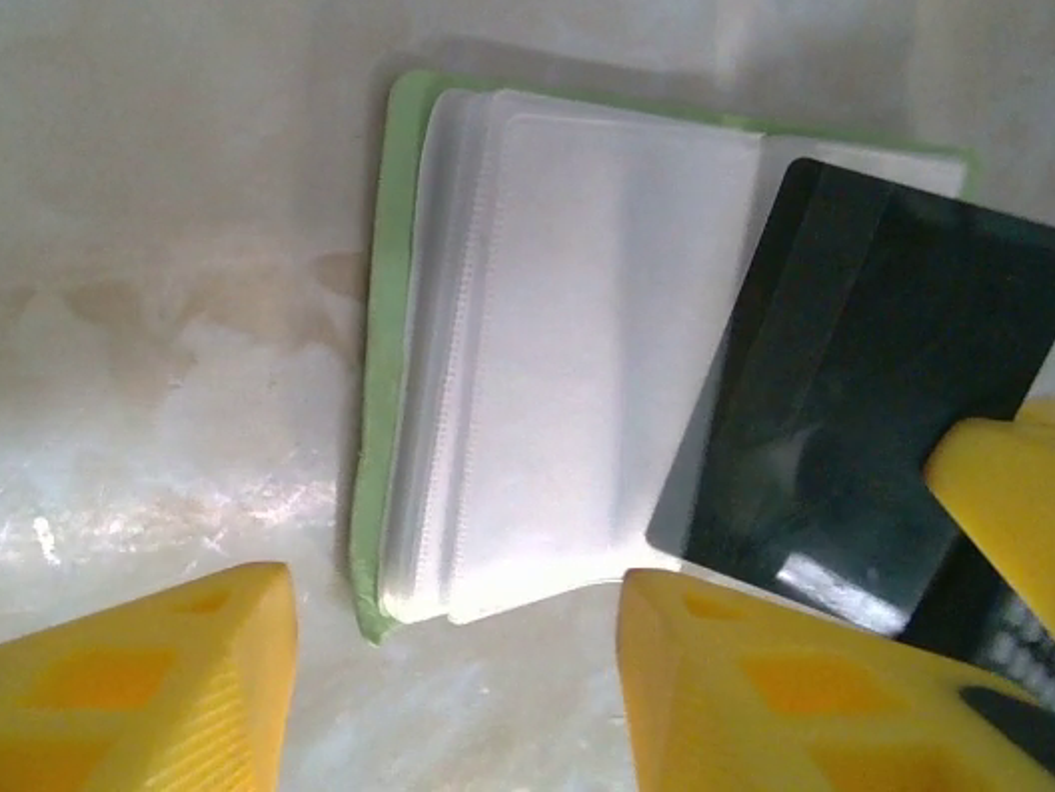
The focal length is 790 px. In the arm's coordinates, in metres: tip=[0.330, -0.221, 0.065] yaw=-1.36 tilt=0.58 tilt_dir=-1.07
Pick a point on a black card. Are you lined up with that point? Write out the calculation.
Black card: at (900, 313)
Where the gripper would land: (299, 443)
Offset right in the image ~ 0.103 m
Offset up in the image ~ 0.019 m
Image right, in the arm's axes = (cos(yaw), sin(yaw)) = (cos(-1.36), sin(-1.36)) = (0.209, -0.978)
Image up, in the arm's axes = (-sin(yaw), cos(yaw)) = (0.978, 0.209)
Move = offset right * image right + offset up * image up = 0.103 * (0.209, -0.978) + 0.019 * (0.978, 0.209) = (0.040, -0.097) m
New position = tip + move = (0.330, -0.221) + (0.040, -0.097) = (0.370, -0.318) m
Distance to move = sqrt(0.040**2 + (-0.097)**2) = 0.105 m
Lined up (within 0.02 m)? 0.105 >= 0.02, so no
